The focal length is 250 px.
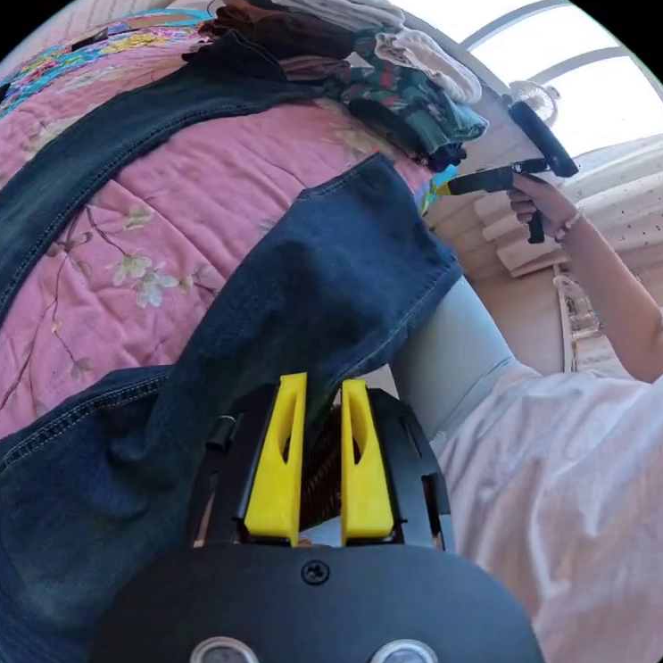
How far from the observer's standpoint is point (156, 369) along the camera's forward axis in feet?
0.441

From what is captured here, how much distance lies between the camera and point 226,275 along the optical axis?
212mm

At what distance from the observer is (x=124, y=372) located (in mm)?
124

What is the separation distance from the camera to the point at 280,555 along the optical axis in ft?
0.134
